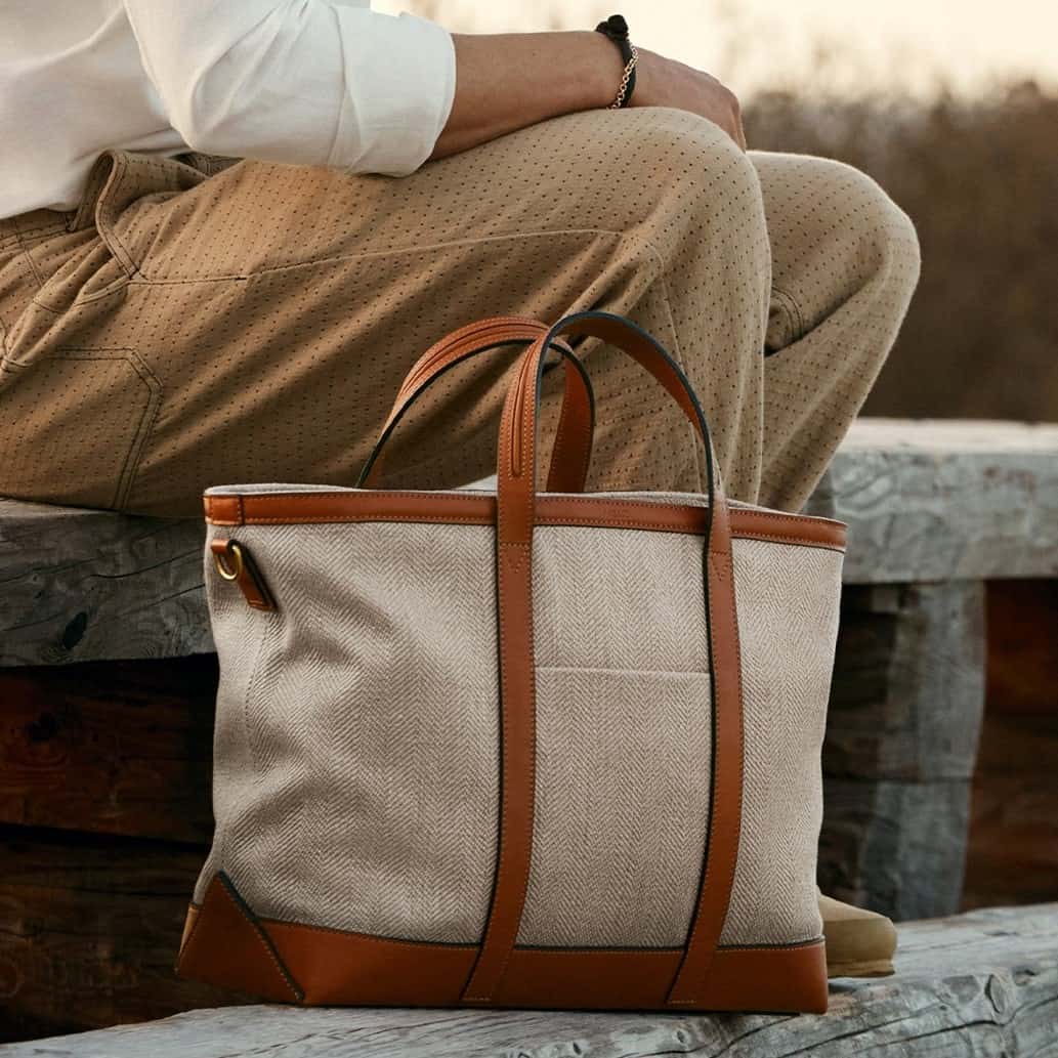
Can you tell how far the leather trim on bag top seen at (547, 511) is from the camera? About 5.4 ft
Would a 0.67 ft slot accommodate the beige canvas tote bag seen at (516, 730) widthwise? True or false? False
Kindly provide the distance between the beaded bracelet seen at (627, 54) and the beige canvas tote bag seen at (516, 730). About 1.9 ft
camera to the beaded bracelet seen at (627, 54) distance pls About 6.4 ft
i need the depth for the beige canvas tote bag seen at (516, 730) About 5.4 ft
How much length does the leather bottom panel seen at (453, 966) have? About 1.4 ft
